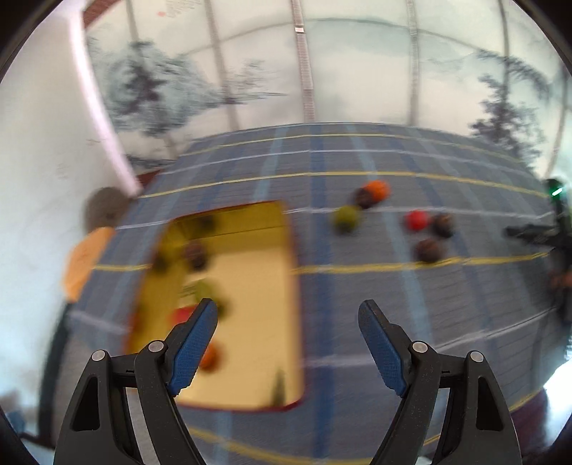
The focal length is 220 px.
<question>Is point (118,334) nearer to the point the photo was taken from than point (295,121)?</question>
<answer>yes</answer>
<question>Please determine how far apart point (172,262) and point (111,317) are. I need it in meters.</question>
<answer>about 0.14m</answer>
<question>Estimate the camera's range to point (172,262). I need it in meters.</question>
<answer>about 0.28m</answer>
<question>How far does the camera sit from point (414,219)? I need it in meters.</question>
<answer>about 0.26m</answer>
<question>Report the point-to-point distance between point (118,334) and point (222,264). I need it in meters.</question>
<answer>about 0.19m</answer>
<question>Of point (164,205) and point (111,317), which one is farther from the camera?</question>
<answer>point (164,205)</answer>
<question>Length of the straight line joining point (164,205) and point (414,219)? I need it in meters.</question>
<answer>about 0.46m</answer>
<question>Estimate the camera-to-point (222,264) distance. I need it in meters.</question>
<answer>about 0.28m</answer>
